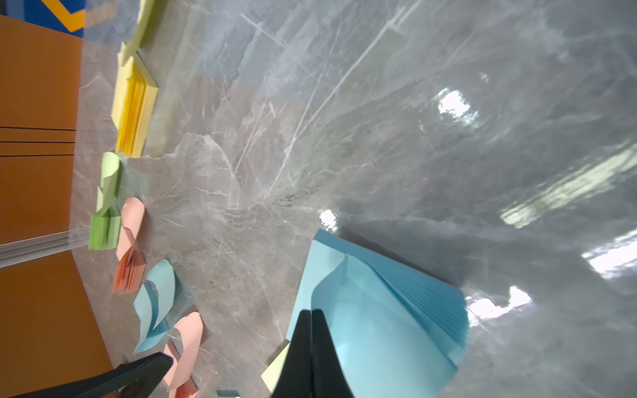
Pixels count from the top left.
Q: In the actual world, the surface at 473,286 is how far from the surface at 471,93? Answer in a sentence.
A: distance from the surface at 473,286 to the surface at 471,93 is roughly 8.5 cm
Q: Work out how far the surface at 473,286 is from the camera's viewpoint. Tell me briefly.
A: The surface at 473,286 is at a depth of 10.9 cm.
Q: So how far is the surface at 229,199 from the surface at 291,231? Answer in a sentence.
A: The surface at 229,199 and the surface at 291,231 are 7.3 cm apart.
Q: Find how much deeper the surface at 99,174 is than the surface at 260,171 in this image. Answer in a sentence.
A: The camera's distance to the surface at 99,174 is greater than its distance to the surface at 260,171 by 23.0 cm.
